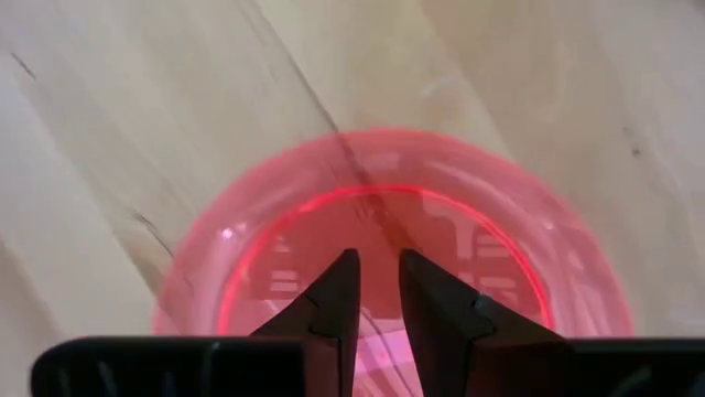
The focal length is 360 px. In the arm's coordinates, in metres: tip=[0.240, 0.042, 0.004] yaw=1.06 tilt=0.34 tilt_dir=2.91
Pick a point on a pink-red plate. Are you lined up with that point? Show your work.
Pink-red plate: at (441, 222)
Spot straight below the gripper: (385, 247)
Error right in the image ~ 0.021 m
Error up in the image ~ 0.009 m
Image right, in the arm's axes = (cos(yaw), sin(yaw)) = (cos(1.06), sin(1.06)) = (0.489, 0.872)
Image up, in the arm's axes = (-sin(yaw), cos(yaw)) = (-0.872, 0.489)
Move = error right * image right + error up * image up = 0.021 * (0.489, 0.872) + 0.009 * (-0.872, 0.489) = (0.002, 0.023) m
New position = tip + move = (0.240, 0.042) + (0.002, 0.023) = (0.242, 0.065) m
Length of the move = sqrt(0.002**2 + 0.023**2) = 0.023 m
Lined up (within 0.02 m)? 0.023 >= 0.02, so no
